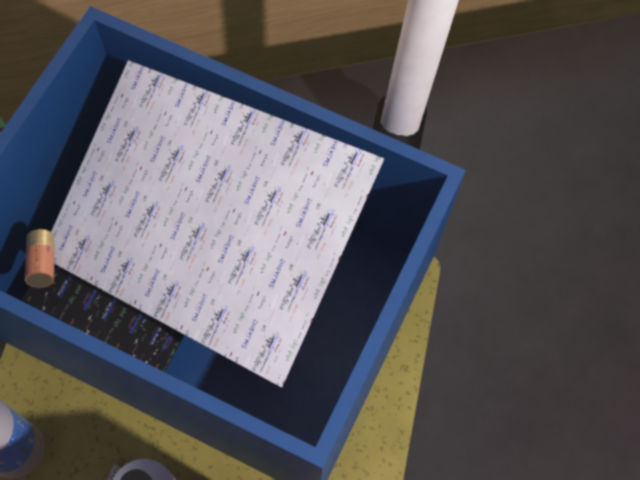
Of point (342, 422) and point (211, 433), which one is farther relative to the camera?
point (211, 433)

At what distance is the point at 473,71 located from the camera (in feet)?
3.830

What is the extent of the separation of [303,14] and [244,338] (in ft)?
2.347

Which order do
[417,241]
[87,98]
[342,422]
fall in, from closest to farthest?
[342,422] → [417,241] → [87,98]

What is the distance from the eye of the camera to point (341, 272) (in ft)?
3.475

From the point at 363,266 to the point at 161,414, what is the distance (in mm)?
279

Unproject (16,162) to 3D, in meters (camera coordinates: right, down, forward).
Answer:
(-0.288, -0.074, 0.898)

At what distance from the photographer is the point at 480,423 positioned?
100.4 cm

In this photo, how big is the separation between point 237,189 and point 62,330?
195 mm

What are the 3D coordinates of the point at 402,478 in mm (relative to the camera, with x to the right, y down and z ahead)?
(85, 247, 978)

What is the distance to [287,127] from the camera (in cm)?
83.8

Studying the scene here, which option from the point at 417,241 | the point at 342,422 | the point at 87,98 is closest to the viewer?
the point at 342,422

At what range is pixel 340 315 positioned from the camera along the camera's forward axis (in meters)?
1.040

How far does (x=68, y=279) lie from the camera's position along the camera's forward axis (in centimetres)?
94.8

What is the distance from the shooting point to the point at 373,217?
1024 mm

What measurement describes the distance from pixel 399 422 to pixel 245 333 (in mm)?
261

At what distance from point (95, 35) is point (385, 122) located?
30.4 cm

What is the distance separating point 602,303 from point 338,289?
0.970 ft

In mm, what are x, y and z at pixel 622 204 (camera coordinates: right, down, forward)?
(353, -41, 1103)

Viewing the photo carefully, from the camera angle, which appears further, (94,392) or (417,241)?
(94,392)

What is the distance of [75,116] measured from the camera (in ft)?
3.190

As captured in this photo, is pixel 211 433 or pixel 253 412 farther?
pixel 253 412

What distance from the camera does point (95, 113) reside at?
1.014 meters
